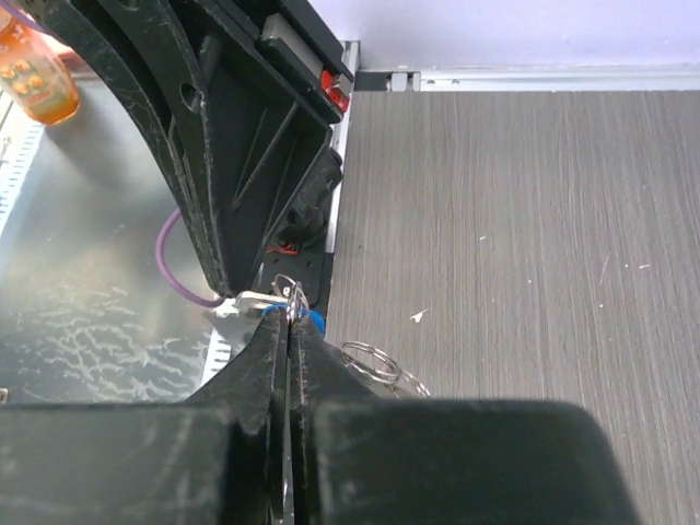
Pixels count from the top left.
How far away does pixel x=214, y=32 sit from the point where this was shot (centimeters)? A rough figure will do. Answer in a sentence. The camera is separated from pixel x=214, y=32 by 15 cm.
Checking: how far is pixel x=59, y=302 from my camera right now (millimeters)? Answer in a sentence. Relative to the camera, pixel x=59, y=302 sits at a depth of 555 mm.
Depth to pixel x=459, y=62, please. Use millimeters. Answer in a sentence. In this image, the depth of pixel x=459, y=62 is roughly 720 mm.
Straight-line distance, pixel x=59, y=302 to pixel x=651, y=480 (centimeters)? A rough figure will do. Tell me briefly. Straight-line distance, pixel x=59, y=302 to pixel x=651, y=480: 66 cm.
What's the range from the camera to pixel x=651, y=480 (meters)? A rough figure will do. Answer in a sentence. The distance between the lens and pixel x=651, y=480 is 0.45 m.
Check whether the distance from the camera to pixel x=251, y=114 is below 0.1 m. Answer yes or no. No
